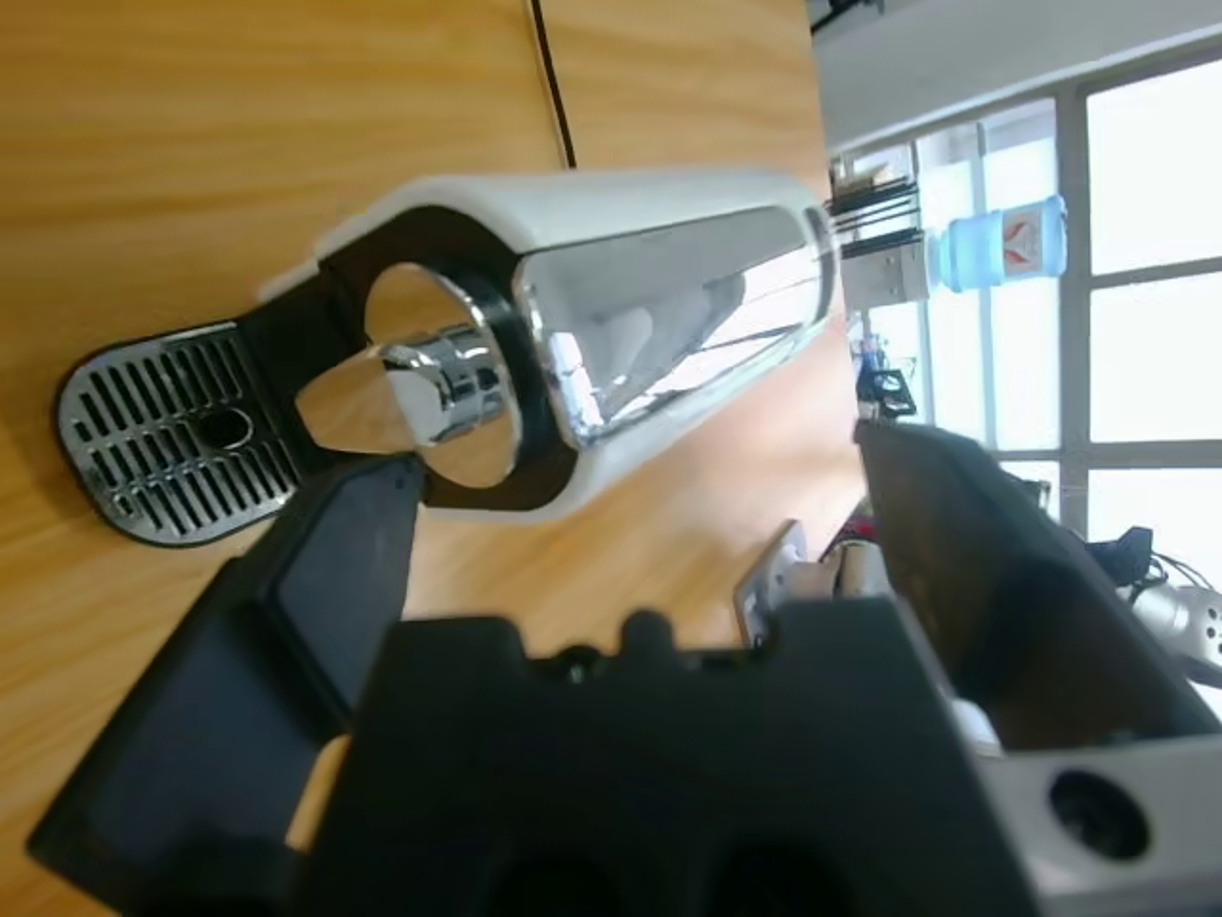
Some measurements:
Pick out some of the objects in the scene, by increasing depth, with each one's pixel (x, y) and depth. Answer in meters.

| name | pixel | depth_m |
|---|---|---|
| white capsule coffee machine | [600, 318] | 0.145 |
| silver metal plate | [170, 438] | 0.227 |
| silver metal plate | [757, 598] | 0.676 |
| blue water jug | [995, 247] | 1.996 |

